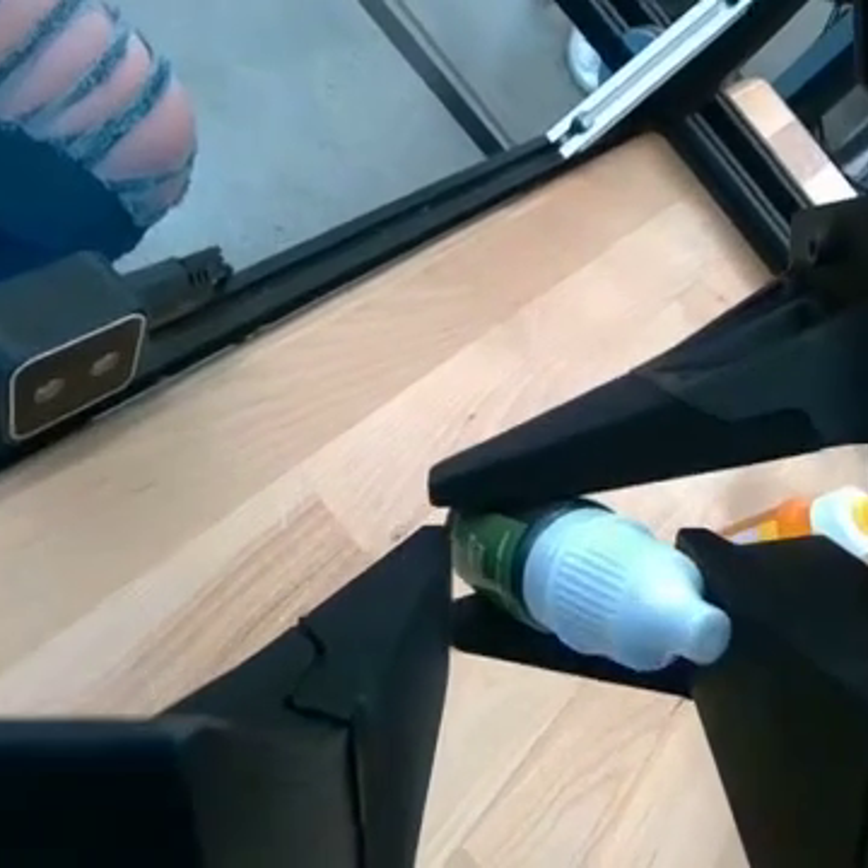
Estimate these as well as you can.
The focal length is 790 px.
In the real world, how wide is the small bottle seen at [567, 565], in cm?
That'd be about 1.6 cm.

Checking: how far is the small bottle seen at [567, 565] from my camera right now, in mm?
94 mm, roughly.

